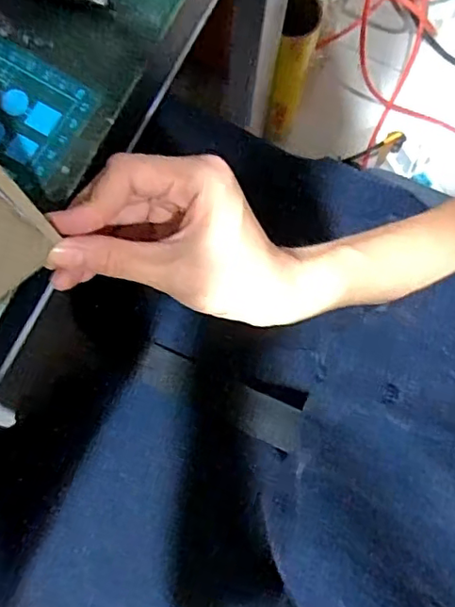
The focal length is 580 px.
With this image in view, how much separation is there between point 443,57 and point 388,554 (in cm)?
114.1

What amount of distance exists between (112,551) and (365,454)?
25.1 centimetres

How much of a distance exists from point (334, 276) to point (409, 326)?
0.165 feet

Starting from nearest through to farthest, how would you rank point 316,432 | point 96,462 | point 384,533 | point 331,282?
point 384,533 < point 331,282 < point 316,432 < point 96,462

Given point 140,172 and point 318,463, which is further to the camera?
point 318,463

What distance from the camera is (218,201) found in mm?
281

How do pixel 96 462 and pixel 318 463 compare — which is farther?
pixel 96 462

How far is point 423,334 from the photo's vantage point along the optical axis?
307 millimetres

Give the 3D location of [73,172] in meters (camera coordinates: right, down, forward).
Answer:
(-0.076, -0.065, 0.289)

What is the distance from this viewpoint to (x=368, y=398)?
0.326 metres

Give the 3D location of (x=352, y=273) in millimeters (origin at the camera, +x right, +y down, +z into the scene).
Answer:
(70, -17, 325)

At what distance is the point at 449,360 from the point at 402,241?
0.295 feet

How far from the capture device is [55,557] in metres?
0.461

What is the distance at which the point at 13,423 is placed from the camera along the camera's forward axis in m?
0.458

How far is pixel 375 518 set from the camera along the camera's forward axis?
0.866 feet

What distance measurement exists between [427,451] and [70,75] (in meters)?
0.251

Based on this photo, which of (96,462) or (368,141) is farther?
(368,141)

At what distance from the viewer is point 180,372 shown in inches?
18.63

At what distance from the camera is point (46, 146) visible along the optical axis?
287 mm

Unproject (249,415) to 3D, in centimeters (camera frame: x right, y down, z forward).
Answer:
(1.6, 8.3, 43.4)

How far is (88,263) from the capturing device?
273 mm

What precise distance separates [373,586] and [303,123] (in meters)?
0.997

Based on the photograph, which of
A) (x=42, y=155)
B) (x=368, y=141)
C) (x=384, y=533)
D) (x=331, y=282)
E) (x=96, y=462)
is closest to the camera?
(x=384, y=533)
